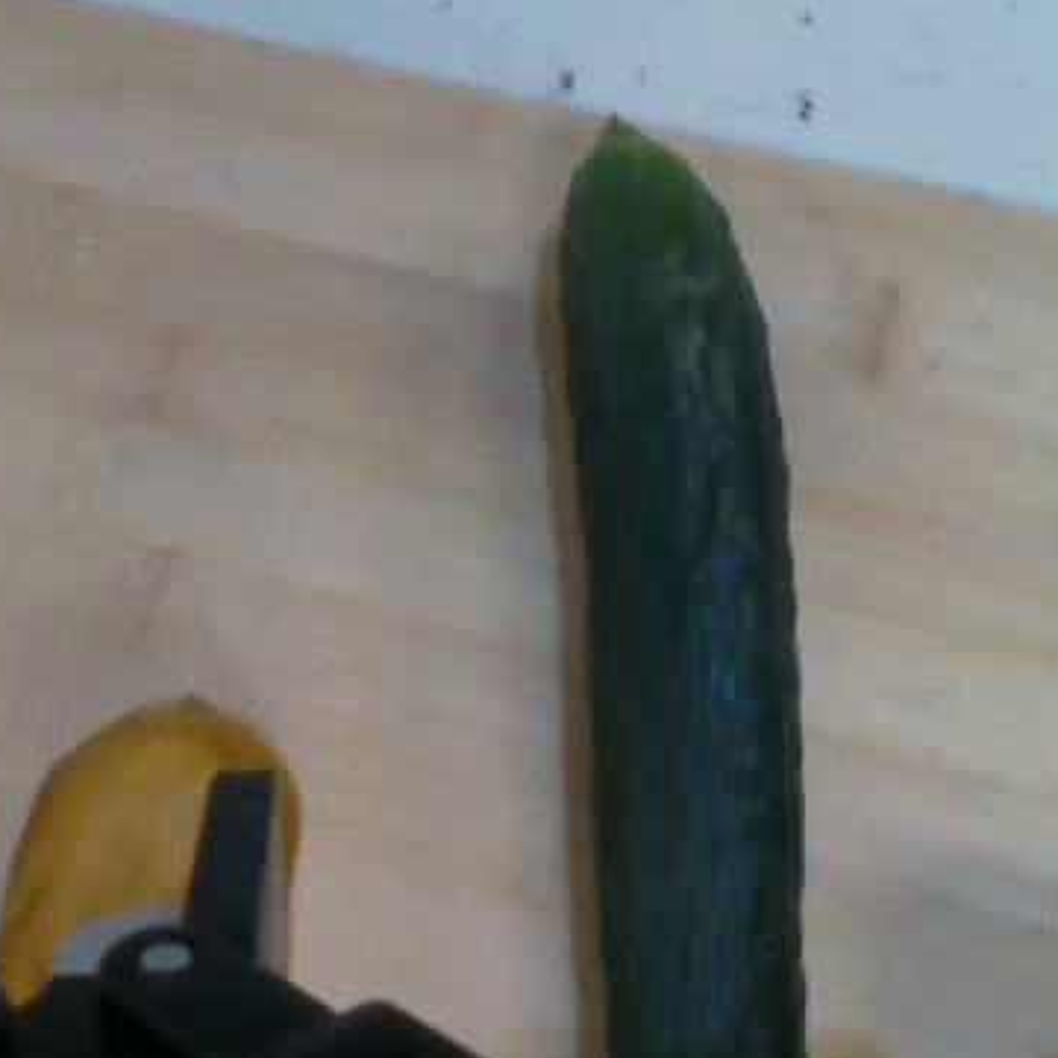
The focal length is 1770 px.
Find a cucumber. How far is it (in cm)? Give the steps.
Pixel: (692, 615)
Edge pixels: (587, 615), (795, 602)
Size in pixels = sqrt((795 - 587)^2 + (615 - 602)^2) = 208 px
Real size ≈ 3.8 cm
Depth = focal length * real size / size in pixels = 1770 * 3.8 / 208 = 32.3 cm
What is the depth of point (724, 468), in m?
0.325
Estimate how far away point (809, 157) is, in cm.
40.0
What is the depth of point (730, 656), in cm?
31.5
